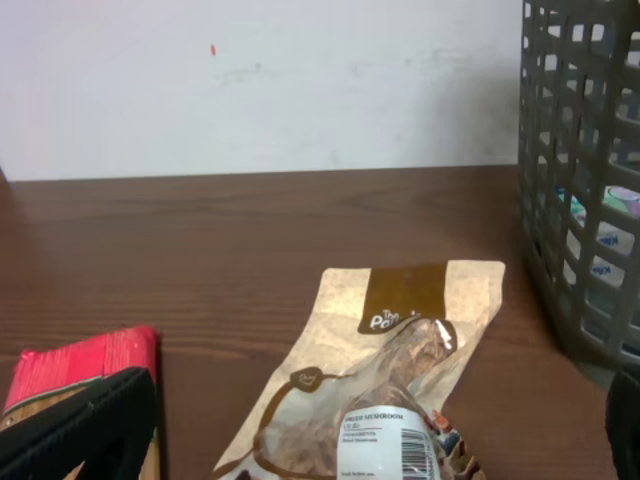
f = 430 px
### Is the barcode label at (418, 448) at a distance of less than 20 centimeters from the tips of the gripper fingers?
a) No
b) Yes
b

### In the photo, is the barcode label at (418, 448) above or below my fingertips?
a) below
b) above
a

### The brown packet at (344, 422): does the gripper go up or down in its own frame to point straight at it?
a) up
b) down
b

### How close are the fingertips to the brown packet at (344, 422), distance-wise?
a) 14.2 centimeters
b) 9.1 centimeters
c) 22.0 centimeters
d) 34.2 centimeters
a

